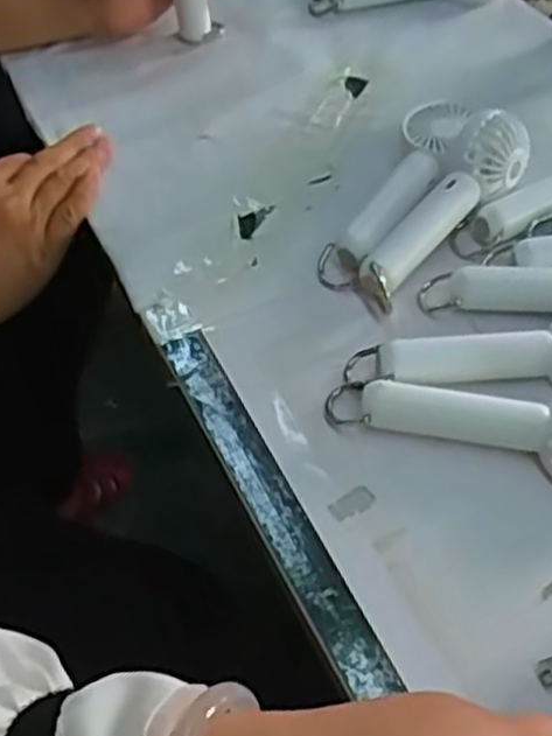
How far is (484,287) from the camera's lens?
1.636ft

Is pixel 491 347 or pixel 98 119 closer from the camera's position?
pixel 491 347

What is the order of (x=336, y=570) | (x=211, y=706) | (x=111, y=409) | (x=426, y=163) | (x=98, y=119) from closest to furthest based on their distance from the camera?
(x=211, y=706) → (x=336, y=570) → (x=426, y=163) → (x=98, y=119) → (x=111, y=409)

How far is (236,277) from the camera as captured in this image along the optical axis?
53.6 cm

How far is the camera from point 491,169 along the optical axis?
53.3cm

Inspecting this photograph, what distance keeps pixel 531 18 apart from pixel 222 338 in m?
0.43

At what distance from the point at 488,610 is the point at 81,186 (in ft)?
1.22

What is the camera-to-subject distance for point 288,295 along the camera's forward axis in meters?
0.52

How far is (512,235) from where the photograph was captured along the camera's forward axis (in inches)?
21.08

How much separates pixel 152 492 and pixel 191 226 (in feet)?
2.72

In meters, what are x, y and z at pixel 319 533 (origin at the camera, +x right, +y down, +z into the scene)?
(0.021, 0.081, 0.417)

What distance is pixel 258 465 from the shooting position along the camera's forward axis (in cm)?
44.6

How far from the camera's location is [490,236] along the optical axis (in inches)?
20.96

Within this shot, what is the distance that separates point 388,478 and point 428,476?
0.069ft

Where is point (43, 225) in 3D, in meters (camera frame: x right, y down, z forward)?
(-0.146, -0.089, 0.568)

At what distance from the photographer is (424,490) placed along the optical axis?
1.412 ft

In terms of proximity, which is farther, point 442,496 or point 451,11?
point 451,11

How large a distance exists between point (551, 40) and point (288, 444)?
17.31 inches

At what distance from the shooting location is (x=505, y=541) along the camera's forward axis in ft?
1.34

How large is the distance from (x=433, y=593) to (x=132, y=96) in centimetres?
43.5

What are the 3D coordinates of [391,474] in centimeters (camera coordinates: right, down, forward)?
(5.9, 5.5, 43.7)

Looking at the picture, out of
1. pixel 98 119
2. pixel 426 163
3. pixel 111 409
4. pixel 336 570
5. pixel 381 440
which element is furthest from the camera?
pixel 111 409

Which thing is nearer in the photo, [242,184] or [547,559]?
[547,559]
